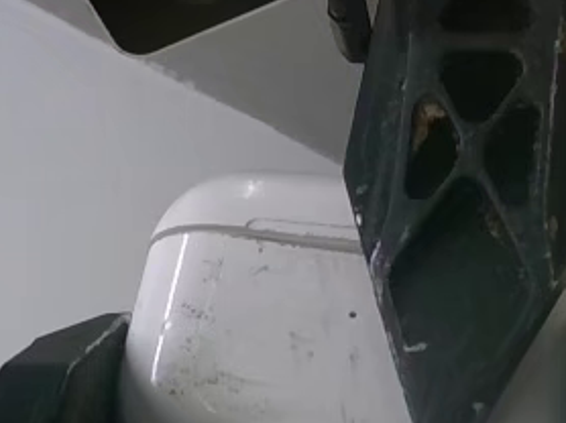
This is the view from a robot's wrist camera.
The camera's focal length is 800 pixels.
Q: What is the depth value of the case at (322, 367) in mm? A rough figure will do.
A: approximately 87mm
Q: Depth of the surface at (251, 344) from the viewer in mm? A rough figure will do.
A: approximately 89mm
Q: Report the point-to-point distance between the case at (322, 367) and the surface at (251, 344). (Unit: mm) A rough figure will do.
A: approximately 8mm
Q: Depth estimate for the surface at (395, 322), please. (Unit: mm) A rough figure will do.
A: approximately 82mm
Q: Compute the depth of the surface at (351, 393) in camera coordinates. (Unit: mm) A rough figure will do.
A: approximately 85mm
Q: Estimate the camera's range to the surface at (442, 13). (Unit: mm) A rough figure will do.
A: approximately 90mm
